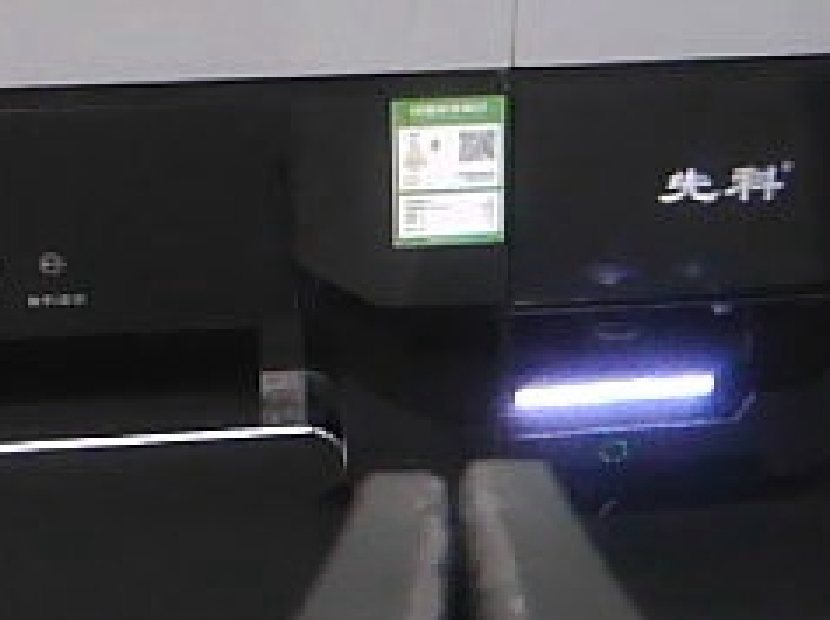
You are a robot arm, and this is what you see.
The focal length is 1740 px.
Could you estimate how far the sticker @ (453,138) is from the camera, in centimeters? 66.9
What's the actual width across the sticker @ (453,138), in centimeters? 4.2
